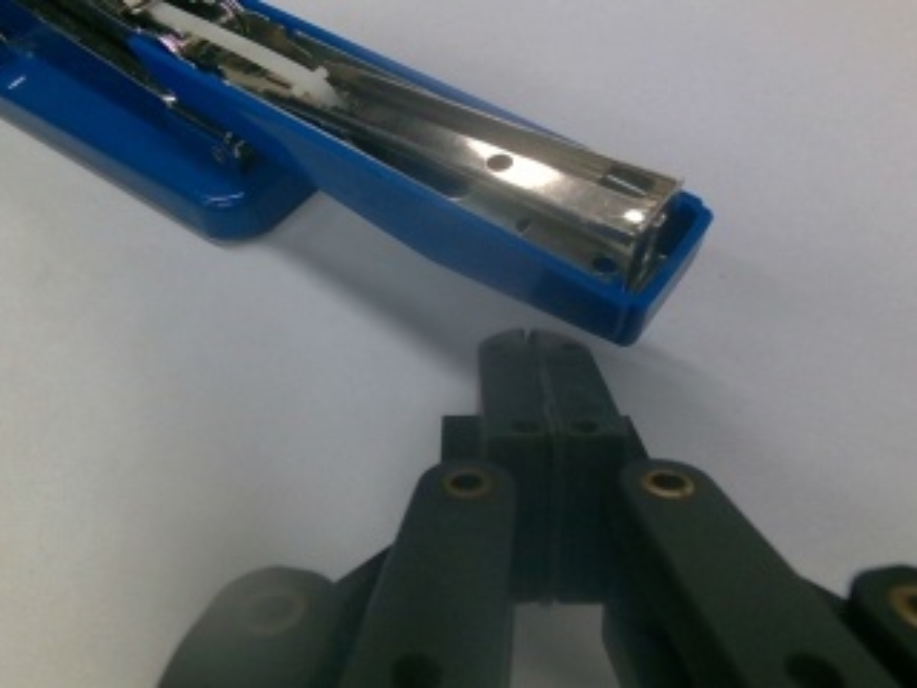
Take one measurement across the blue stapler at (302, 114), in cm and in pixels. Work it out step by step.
Physical span ~ 4.4 cm
Opposite edges: (250, 236), (335, 38)
Apparent span = sqrt((335 - 250)**2 + (236 - 38)**2) = 215 px
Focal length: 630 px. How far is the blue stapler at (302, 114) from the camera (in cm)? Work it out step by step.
Distance = focal length * physical span / apparent span = 630 * 4.4 / 215 = 12.9 cm
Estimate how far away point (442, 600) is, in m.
0.05
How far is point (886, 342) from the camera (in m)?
0.12
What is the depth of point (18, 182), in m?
0.15
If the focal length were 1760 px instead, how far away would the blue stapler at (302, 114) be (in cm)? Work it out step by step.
Distance = focal length * physical span / apparent span = 1760 * 4.4 / 215 = 36.0 cm
